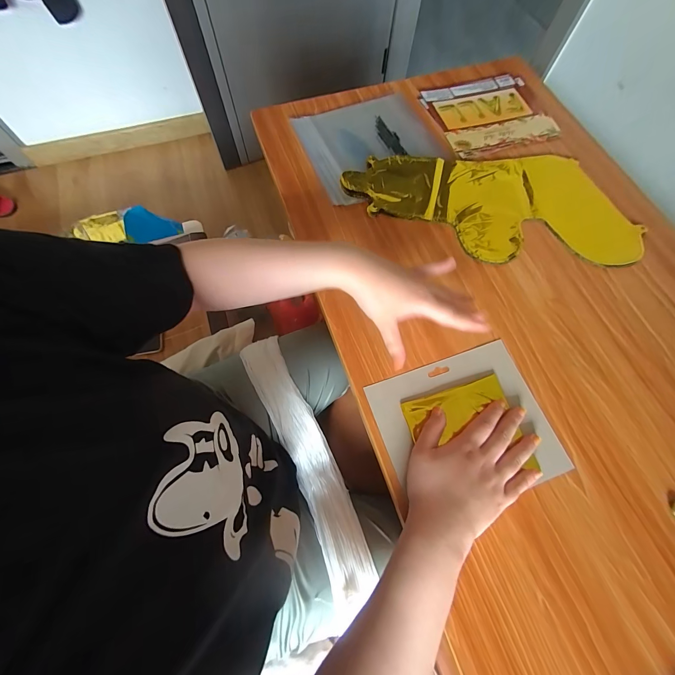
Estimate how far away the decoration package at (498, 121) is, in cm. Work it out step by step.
Endpoints: (420, 91), (560, 131)
Actual span ≈ 25.9 cm
Span in pixels = √((560 − 420)² + (131 − 91)²) = 146 px
Focal length ≈ 310 px
Depth = focal length × actual span / span in pixels = 310 × 25.9 / 146 = 55.0 cm
